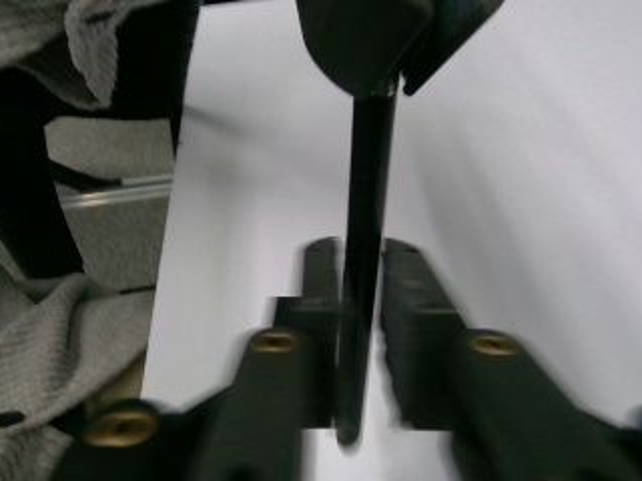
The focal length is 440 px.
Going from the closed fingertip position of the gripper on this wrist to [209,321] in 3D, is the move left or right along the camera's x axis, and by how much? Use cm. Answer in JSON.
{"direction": "left", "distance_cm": 5.7}

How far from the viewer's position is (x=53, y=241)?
1.370 ft

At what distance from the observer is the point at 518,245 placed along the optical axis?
0.684ft

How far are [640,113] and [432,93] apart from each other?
0.405 feet

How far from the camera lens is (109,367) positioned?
9.96 inches

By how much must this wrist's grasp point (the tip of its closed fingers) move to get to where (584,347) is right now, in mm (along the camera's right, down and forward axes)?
(98, 34, 62)

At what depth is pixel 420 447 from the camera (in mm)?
156

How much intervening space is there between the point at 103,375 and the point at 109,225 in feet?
3.025

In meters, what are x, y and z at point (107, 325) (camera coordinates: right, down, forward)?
(-0.140, 0.056, 0.282)

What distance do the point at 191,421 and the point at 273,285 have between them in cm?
14.0

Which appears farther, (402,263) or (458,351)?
(402,263)

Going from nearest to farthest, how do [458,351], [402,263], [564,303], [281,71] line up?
[458,351], [402,263], [564,303], [281,71]

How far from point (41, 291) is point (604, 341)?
14.03 inches

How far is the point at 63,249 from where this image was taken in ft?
1.401

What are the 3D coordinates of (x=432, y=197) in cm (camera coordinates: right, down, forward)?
(5.9, -2.3, 23.4)

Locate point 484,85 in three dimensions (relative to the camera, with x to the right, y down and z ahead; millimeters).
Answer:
(110, -105, 295)

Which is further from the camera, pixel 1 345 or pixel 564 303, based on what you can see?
pixel 1 345

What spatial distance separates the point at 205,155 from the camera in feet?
0.893

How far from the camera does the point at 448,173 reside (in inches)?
9.59

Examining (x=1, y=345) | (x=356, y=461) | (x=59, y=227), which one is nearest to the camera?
(x=356, y=461)

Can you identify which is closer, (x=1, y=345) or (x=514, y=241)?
(x=514, y=241)

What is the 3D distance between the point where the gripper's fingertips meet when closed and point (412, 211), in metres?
0.125

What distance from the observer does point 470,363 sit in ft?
0.225

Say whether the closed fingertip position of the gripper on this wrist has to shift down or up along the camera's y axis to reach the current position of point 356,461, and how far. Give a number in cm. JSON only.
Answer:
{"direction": "down", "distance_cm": 7.0}

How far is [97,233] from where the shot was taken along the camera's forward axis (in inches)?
41.71

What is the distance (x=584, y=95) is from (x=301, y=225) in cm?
20.4

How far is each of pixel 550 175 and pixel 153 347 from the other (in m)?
0.219
